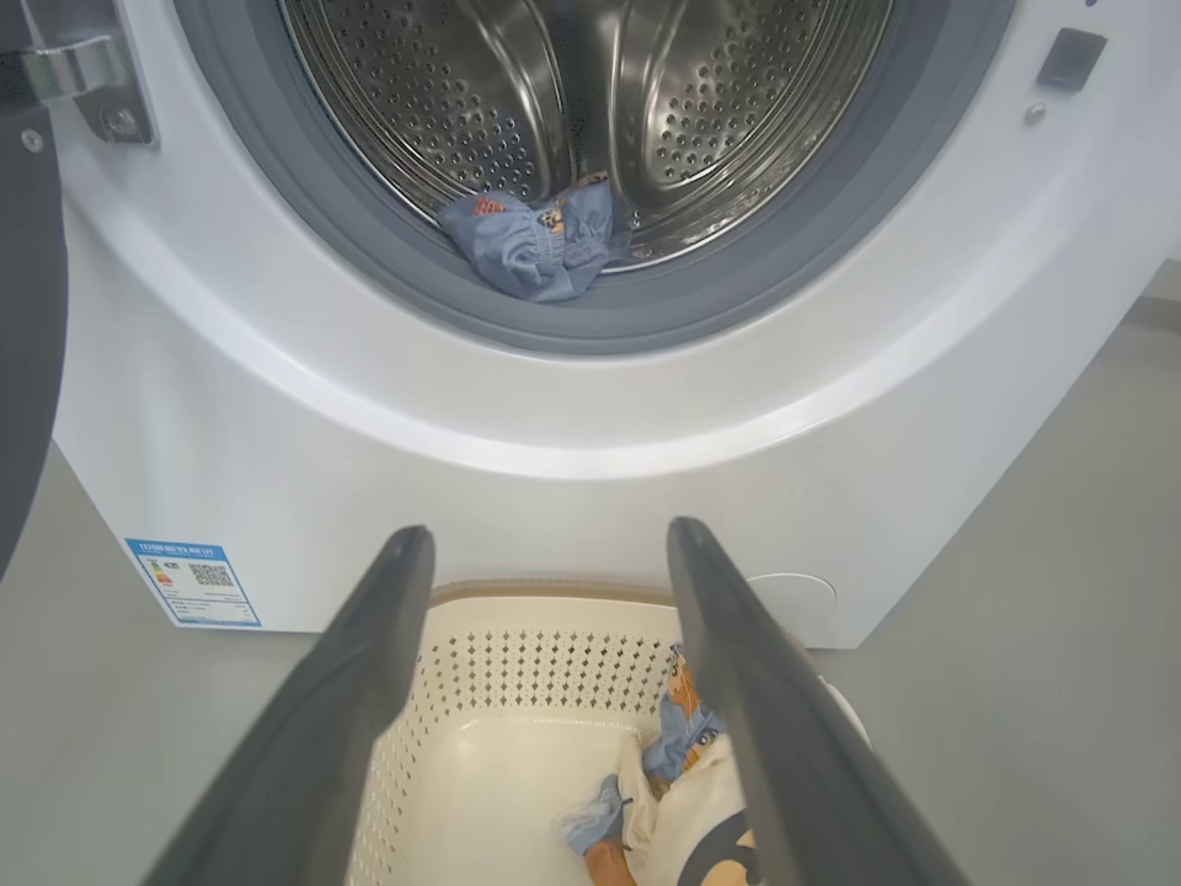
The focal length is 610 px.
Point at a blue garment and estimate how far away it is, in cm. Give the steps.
Pixel: (538, 254)
Edges: (524, 203), (534, 301)
Size in pixels = sqrt((534 - 524)^2 + (301 - 203)^2) = 99 px
Physical size: about 5.4 cm
Distance = focal length * physical size / size in pixels = 610 * 5.4 / 99 = 33.3 cm
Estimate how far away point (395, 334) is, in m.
0.33
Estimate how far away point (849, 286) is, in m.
0.32
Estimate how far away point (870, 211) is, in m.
0.29
